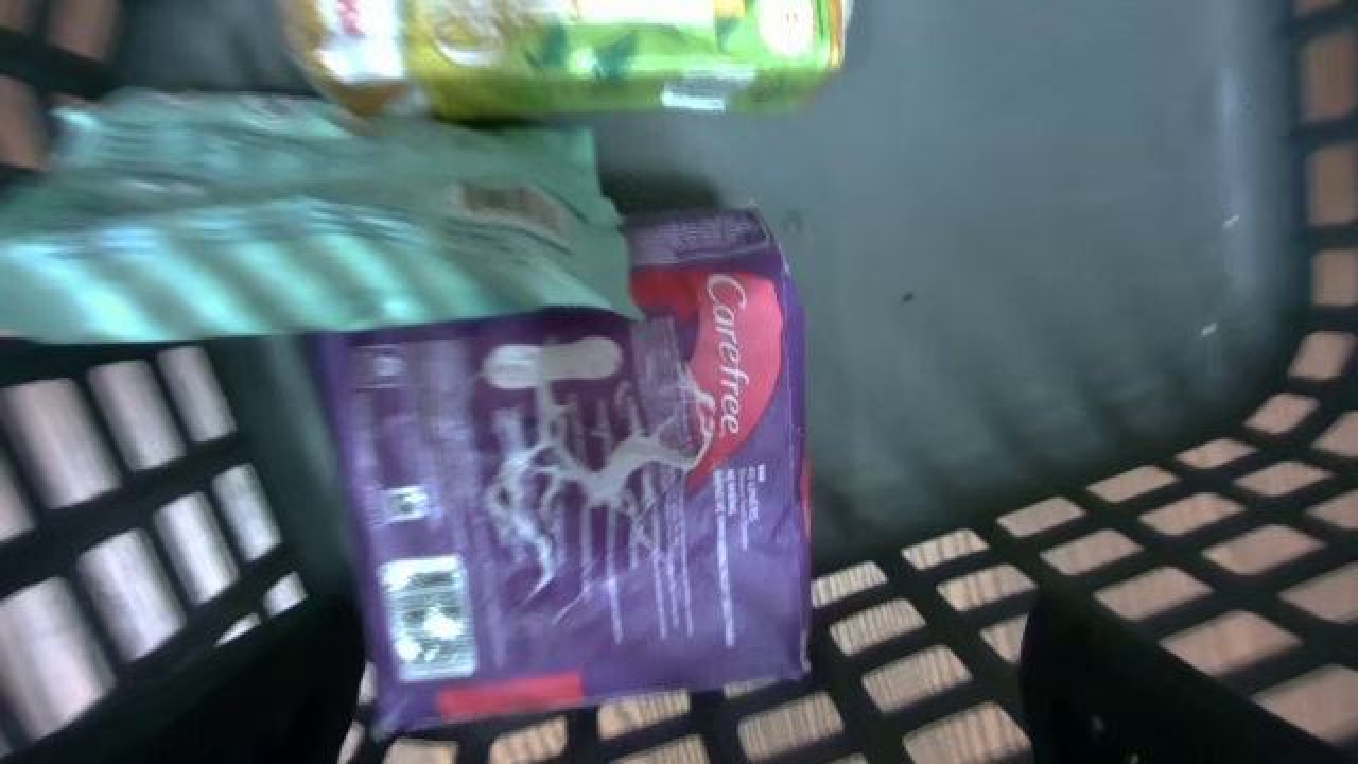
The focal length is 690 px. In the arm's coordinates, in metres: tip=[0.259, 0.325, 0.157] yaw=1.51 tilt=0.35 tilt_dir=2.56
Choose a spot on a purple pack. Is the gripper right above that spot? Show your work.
Purple pack: at (573, 442)
Going straight down, the gripper lands at: (623, 479)
Error right in the image ≈ -0.012 m
Error up in the image ≈ 0.009 m
Image right, in the arm's axes = (cos(yaw), sin(yaw)) = (cos(1.51), sin(1.51)) = (0.061, 0.998)
Image up, in the arm's axes = (-sin(yaw), cos(yaw)) = (-0.998, 0.061)
Move = error right × image right + error up × image up = -0.012 × (0.061, 0.998) + 0.009 × (-0.998, 0.061) = (-0.010, -0.011) m
New position = tip + move = (0.259, 0.325) + (-0.010, -0.011) = (0.249, 0.314) m
Length of the move = √((-0.010)² + (-0.011)²) = 0.015 m
Lined up (within 0.02 m)? 0.015 < 0.02, so yes
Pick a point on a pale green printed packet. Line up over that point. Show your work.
Pale green printed packet: at (223, 219)
Going straight down, the gripper lands at: (623, 479)
Error right in the image ≈ -0.079 m
Error up in the image ≈ 0.058 m
Image right, in the arm's axes = (cos(yaw), sin(yaw)) = (cos(1.51), sin(1.51)) = (0.061, 0.998)
Image up, in the arm's axes = (-sin(yaw), cos(yaw)) = (-0.998, 0.061)
Move = error right × image right + error up × image up = -0.079 × (0.061, 0.998) + 0.058 × (-0.998, 0.061) = (-0.063, -0.075) m
New position = tip + move = (0.259, 0.325) + (-0.063, -0.075) = (0.196, 0.250) m
Length of the move = √((-0.063)² + (-0.075)²) = 0.098 m
Lined up before the move (within 0.02 m)? 0.098 ≥ 0.02, so no
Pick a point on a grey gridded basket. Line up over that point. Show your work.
Grey gridded basket: at (1053, 192)
Going straight down, the gripper lands at: (623, 479)
Error right in the image ≈ 0.158 m
Error up in the image ≈ 0.079 m
Image right, in the arm's axes = (cos(yaw), sin(yaw)) = (cos(1.51), sin(1.51)) = (0.061, 0.998)
Image up, in the arm's axes = (-sin(yaw), cos(yaw)) = (-0.998, 0.061)
Move = error right × image right + error up × image up = 0.158 × (0.061, 0.998) + 0.079 × (-0.998, 0.061) = (-0.069, 0.163) m
New position = tip + move = (0.259, 0.325) + (-0.069, 0.163) = (0.190, 0.488) m
Length of the move = √((-0.069)² + 0.163²) = 0.177 m
Lined up before the move (within 0.02 m)? 0.177 ≥ 0.02, so no
